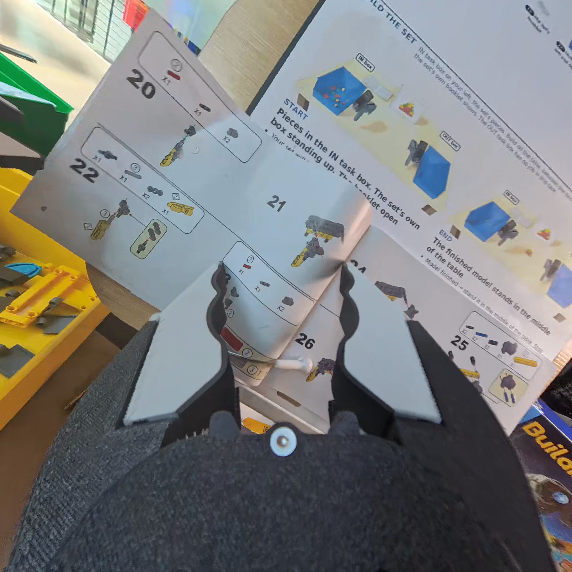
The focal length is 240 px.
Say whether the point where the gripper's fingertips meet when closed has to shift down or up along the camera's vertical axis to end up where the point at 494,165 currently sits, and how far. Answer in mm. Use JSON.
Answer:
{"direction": "up", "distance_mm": 67}

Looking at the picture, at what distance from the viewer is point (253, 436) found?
0.171 ft

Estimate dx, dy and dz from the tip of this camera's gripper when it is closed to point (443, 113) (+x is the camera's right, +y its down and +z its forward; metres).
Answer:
(0.102, -0.097, 0.002)

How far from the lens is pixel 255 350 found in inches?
5.75

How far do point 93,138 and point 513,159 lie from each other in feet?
0.868

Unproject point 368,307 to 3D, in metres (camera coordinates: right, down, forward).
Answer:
(0.033, 0.008, 0.097)

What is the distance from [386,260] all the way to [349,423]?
124 millimetres

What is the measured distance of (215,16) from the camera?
3014 millimetres

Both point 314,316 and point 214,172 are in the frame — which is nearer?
point 214,172

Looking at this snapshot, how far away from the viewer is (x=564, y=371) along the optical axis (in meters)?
2.350

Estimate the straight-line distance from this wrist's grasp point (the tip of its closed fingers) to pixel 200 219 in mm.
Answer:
57

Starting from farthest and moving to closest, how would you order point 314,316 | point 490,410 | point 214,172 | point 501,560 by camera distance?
1. point 314,316
2. point 214,172
3. point 490,410
4. point 501,560

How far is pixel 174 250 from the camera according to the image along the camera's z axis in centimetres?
14.2

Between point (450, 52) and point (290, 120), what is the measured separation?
0.114 m

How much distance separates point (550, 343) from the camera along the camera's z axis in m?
0.182

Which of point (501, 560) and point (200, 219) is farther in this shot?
point (200, 219)

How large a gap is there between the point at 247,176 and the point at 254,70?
6.5cm

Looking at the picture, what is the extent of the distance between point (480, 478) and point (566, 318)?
214 millimetres

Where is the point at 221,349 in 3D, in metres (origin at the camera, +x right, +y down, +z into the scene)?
(-0.021, 0.021, 0.078)

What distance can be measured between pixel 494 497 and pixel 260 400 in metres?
0.122

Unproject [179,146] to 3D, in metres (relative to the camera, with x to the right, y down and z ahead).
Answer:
(-0.060, -0.079, 0.136)

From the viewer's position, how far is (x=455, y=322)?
0.170 meters

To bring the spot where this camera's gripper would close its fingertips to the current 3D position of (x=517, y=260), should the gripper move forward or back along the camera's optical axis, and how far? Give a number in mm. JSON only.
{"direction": "forward", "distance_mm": 18}

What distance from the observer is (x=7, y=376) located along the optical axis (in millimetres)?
210

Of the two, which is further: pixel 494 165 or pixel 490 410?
pixel 494 165

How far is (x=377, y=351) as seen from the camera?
77 mm

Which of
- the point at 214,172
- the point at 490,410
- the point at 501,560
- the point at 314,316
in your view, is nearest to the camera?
the point at 501,560
